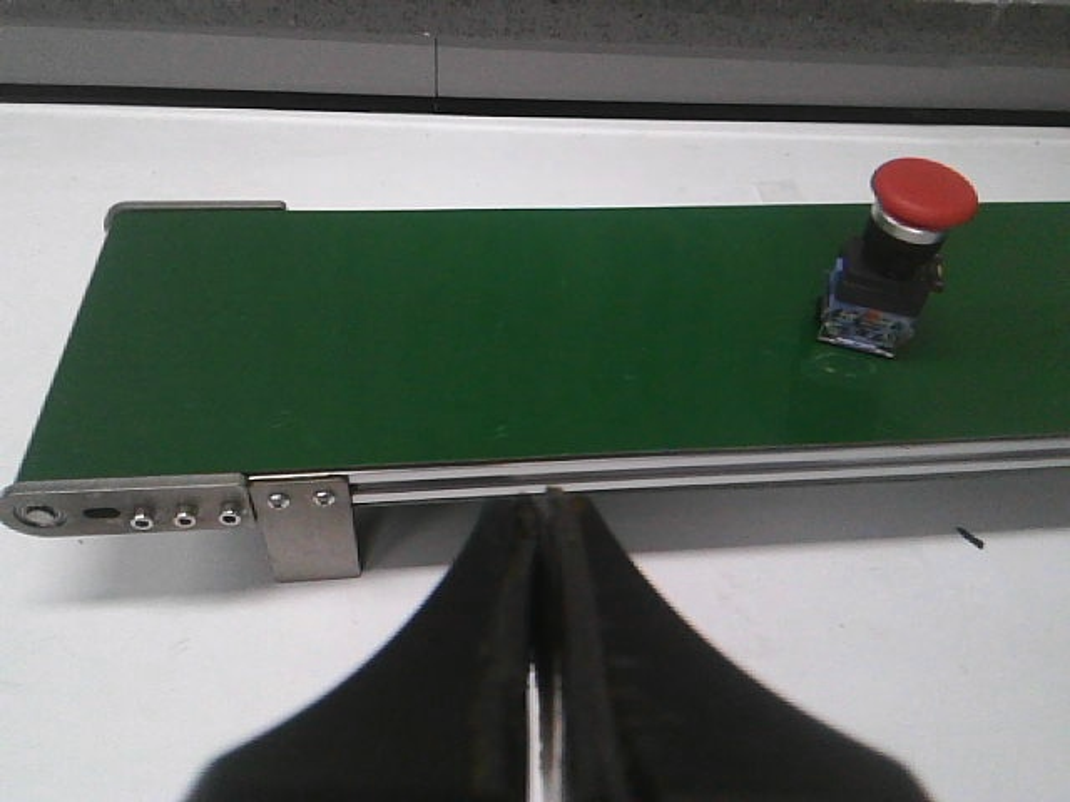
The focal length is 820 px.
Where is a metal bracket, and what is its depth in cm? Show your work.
Position in the image: (303, 510)
Edges: (264, 533), (351, 520)
Span in the image = sqrt((351 - 264)**2 + (533 - 520)**2) = 88 px
True span ~ 3.2 cm
Depth = focal length * true span / span in the image = 820 * 3.2 / 88 = 29.8 cm
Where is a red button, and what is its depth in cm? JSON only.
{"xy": [923, 192], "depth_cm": 29.8}
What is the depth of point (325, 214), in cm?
38.5
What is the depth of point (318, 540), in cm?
31.2
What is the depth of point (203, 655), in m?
0.310
